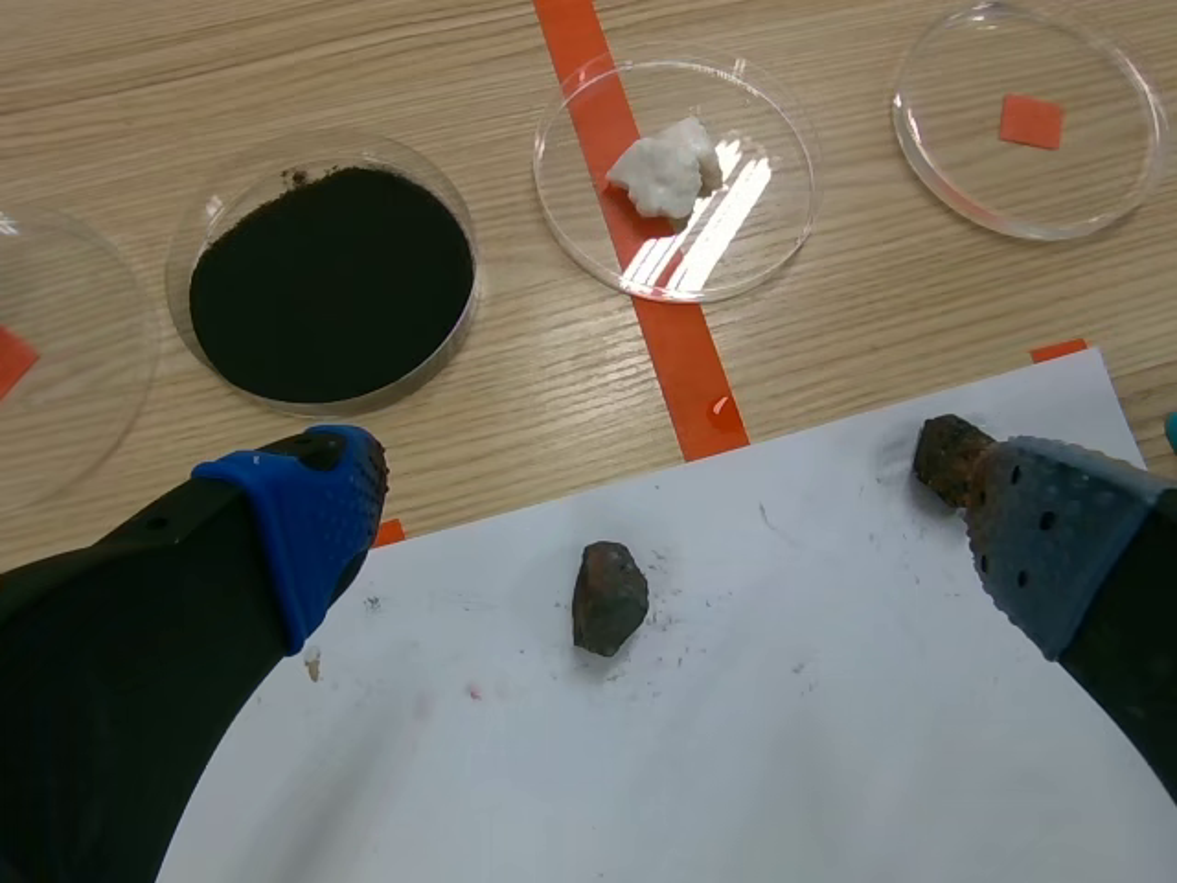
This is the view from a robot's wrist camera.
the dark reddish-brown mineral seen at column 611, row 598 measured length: 0.029 m
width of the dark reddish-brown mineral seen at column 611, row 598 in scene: 0.019 m
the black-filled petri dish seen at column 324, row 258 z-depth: 0.218 m
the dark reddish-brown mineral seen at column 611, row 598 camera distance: 0.180 m
